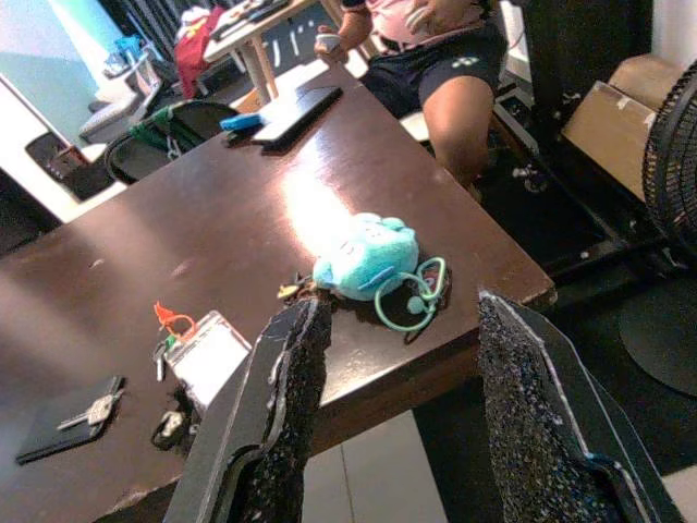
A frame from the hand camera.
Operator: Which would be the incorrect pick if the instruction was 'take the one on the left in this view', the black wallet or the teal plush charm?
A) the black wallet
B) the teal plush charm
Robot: B
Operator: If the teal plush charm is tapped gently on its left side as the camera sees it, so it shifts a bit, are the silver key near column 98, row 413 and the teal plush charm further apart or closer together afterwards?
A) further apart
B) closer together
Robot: A
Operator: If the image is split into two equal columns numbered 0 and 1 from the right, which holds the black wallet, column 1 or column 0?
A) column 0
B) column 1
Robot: B
